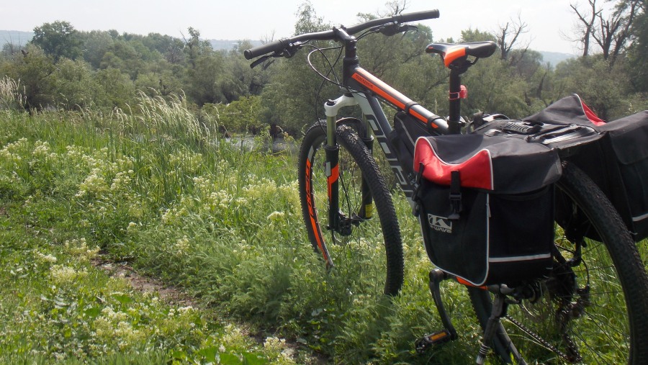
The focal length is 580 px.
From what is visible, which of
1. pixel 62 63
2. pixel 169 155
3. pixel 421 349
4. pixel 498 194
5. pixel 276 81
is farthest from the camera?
pixel 62 63

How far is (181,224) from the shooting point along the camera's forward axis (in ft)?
14.0

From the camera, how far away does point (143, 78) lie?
6756 cm

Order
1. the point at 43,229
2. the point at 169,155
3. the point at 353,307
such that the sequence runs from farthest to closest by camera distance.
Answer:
1. the point at 169,155
2. the point at 43,229
3. the point at 353,307

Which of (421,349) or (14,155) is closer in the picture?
(421,349)

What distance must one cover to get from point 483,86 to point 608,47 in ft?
29.4

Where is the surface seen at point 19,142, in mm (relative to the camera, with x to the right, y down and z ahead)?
(-3346, -442, 6344)

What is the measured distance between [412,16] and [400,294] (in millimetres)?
1559

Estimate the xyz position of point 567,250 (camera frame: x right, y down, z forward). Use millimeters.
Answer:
(921, 257, 2191)

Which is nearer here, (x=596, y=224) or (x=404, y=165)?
(x=596, y=224)

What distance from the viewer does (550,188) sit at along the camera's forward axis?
1765mm

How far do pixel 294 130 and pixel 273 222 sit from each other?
27.6 meters

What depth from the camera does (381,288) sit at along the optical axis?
9.68ft

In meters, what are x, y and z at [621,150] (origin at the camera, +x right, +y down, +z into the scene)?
(0.94, -0.10, 1.82)

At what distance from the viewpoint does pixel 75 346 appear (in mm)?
2496

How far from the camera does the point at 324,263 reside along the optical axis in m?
3.33

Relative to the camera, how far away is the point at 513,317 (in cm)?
247

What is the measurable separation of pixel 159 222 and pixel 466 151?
309cm

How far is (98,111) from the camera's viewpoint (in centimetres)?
781

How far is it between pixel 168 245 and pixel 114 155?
2.21 metres

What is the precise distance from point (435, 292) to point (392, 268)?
0.44 metres

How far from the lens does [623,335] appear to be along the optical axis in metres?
2.20

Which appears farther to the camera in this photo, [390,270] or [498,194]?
[390,270]
